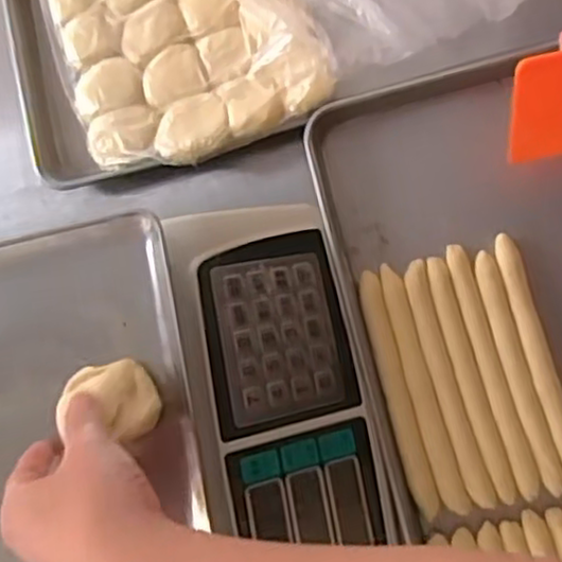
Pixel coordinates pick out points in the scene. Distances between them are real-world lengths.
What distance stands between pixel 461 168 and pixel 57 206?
40.5 centimetres

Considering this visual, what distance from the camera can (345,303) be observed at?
0.62 m

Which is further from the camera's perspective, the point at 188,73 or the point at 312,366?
the point at 188,73

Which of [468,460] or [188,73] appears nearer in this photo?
[468,460]

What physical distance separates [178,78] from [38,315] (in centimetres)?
23.6

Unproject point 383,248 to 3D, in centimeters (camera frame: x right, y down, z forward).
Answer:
(9.0, -2.9, 62.8)

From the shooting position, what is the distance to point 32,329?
57.3 centimetres

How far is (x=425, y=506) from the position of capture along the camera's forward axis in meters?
0.61

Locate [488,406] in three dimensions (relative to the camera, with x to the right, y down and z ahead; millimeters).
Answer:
(168, 99, 590)

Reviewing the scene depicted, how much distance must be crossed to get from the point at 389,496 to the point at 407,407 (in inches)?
2.65

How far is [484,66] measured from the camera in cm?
60.9

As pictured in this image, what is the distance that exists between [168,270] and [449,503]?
288 mm

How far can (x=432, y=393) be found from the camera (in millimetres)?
599

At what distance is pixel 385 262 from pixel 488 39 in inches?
9.02

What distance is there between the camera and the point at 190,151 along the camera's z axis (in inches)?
24.92

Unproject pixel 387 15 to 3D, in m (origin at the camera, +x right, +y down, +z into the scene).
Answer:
(0.083, -0.206, 0.539)

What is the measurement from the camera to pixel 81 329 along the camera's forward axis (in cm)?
56.7

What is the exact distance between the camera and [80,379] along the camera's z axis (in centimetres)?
54.0

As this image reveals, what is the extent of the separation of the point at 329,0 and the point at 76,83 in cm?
24.8

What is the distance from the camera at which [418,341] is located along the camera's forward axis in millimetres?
606
